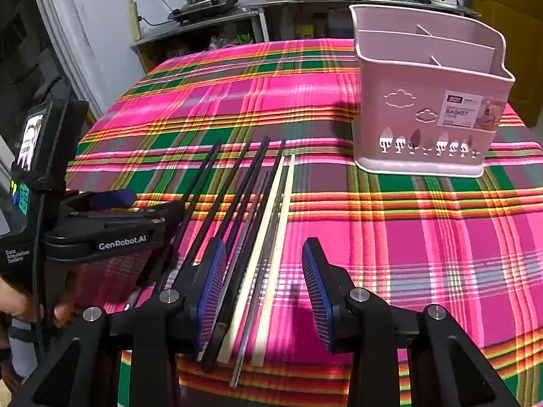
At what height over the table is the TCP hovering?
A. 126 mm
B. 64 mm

B. 64 mm

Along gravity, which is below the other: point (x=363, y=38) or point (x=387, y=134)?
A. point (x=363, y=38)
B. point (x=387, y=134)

B. point (x=387, y=134)

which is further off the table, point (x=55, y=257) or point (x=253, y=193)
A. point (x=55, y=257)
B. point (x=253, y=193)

A. point (x=55, y=257)

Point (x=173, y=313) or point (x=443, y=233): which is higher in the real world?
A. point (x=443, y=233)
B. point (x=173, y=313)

B. point (x=173, y=313)

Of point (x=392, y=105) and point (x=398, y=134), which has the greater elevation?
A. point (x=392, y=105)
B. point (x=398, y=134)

A. point (x=392, y=105)

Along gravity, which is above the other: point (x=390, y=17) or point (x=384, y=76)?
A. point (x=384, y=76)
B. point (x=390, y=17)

B. point (x=390, y=17)

